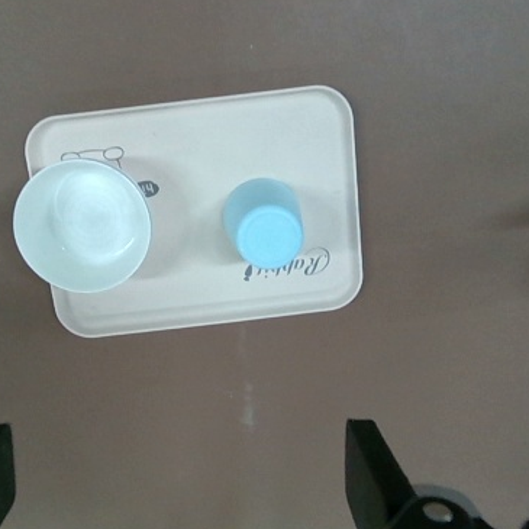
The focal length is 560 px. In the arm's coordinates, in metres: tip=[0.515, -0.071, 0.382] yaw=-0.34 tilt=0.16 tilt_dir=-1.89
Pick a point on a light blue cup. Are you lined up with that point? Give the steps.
Light blue cup: pixel (263, 221)
Spot straight below the gripper: (204, 187)
Error right in the image ≈ 0.049 m
Error up in the image ≈ -0.013 m
Image right, in the arm's axes = (cos(yaw), sin(yaw)) = (cos(-0.34), sin(-0.34)) = (0.943, -0.333)
Image up, in the arm's axes = (-sin(yaw), cos(yaw)) = (0.333, 0.943)
Move = error right × image right + error up × image up = 0.049 × (0.943, -0.333) + (-0.013) × (0.333, 0.943) = (0.042, -0.029) m
New position = tip + move = (0.515, -0.071) + (0.042, -0.029) = (0.557, -0.100) m
Distance to move = √(0.042² + (-0.029)²) = 0.051 m
Lined up (within 0.02 m)? 0.051 ≥ 0.02, so no
